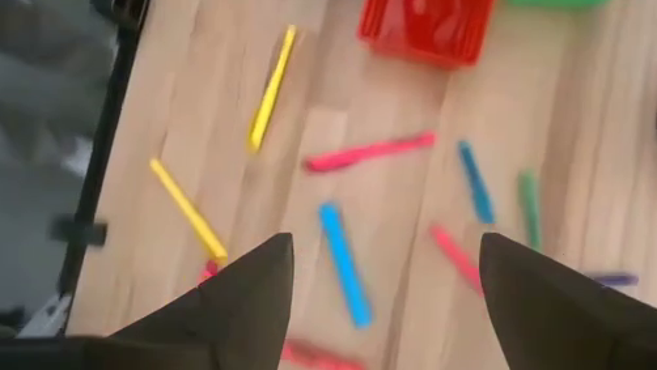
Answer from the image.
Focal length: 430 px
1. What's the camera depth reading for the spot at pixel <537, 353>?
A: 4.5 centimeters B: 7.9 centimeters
B
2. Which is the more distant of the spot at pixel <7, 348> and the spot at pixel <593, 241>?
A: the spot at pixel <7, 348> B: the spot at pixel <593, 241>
B
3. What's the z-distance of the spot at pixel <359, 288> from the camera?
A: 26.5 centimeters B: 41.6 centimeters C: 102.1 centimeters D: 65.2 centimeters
B
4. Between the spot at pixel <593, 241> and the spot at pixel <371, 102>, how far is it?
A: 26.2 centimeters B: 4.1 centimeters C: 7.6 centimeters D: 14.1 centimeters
A
